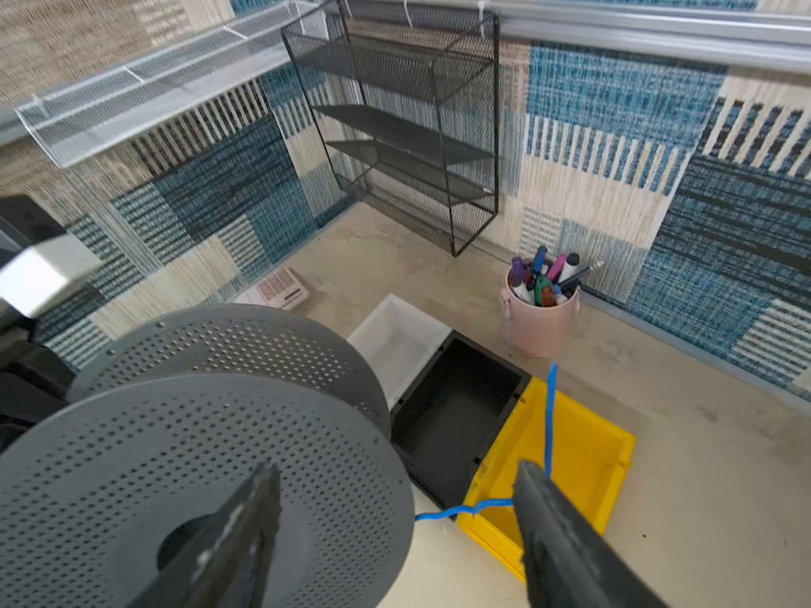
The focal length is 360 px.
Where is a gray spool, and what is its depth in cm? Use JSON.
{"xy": [246, 340], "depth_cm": 20.6}
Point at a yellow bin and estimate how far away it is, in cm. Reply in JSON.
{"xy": [594, 445], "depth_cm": 44.1}
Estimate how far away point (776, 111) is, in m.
0.35
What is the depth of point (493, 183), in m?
0.61
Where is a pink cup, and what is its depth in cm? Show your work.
Pixel: (537, 328)
Edge pixels: (503, 312), (570, 325)
Span in the image = sqrt((570 - 503)**2 + (325 - 312)**2) = 68 px
Real span ~ 9.4 cm
Distance from the camera = focal length * real span / span in the image = 360 * 9.4 / 68 = 49.8 cm
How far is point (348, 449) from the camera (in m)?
0.17
